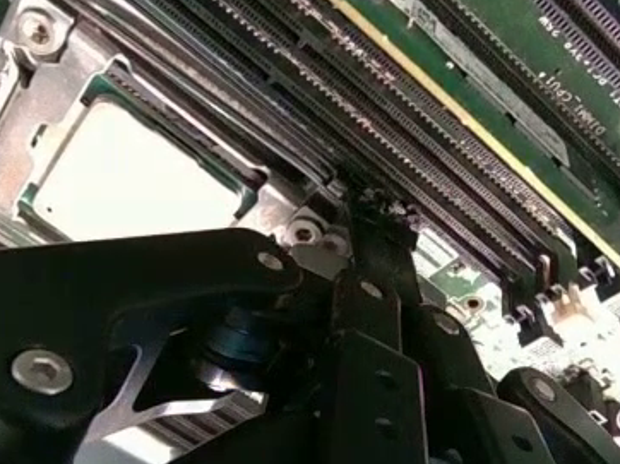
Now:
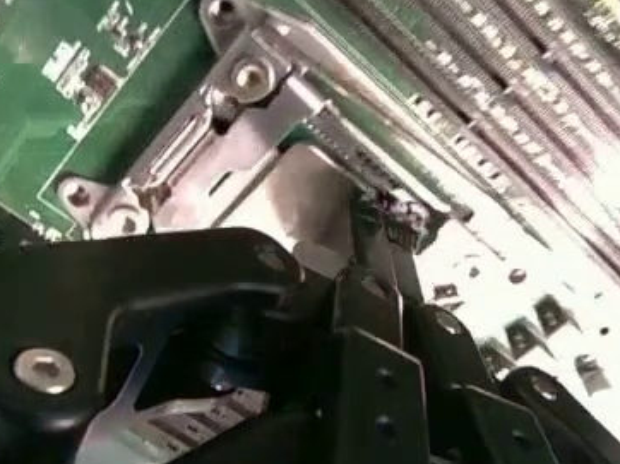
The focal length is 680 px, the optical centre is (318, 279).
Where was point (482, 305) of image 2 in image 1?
hidden
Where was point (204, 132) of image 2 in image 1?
[13, 84]
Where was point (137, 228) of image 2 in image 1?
out of view
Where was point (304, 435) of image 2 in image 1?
on the gripper
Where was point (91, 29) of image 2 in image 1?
out of view
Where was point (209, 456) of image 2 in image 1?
on the gripper
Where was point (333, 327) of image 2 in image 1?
on the gripper
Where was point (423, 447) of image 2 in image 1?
on the gripper
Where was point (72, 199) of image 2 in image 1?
out of view
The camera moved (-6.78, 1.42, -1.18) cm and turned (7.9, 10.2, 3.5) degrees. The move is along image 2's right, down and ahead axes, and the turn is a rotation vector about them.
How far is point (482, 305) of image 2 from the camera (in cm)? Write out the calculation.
In image 1: hidden, so can't triangulate
Depth ≈ 17.7 cm
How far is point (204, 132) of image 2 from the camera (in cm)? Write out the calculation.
In image 1: (13, 84)
Lens distortion: small
Corrected for the turn = (13, 84) rotated by (-7.9, -10.2, -3.5) degrees = (-145, 192)
Parallax in x = -145 - 204 = -349 px
Pixels from centre = -145 - 318 = -463 px
Depth = (focal length × move right - pixels from centre × move ahead) / parallax = (680 × (-6.78) - (-463) × (-1.18)) / (-349) = (-4610.4 - 546.34) / (-349) = -5156.74 / (-349) = 14.8 cm
